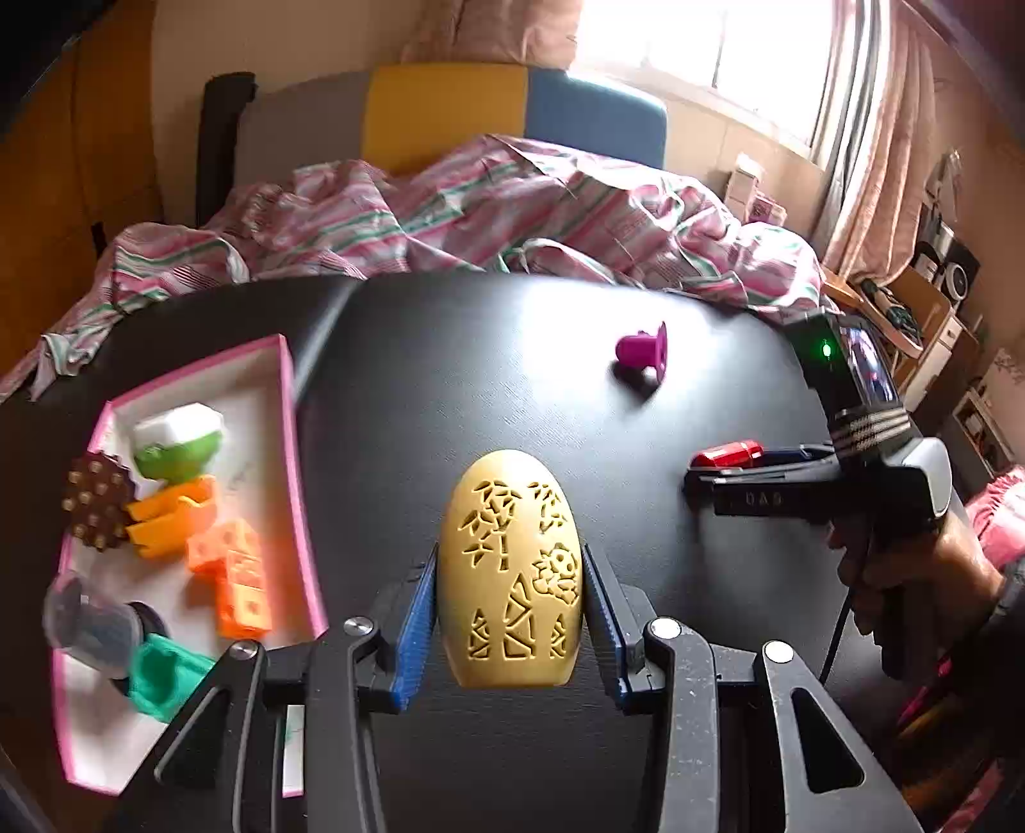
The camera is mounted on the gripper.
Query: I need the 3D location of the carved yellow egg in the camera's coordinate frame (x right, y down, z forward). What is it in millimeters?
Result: (1, 31, 98)
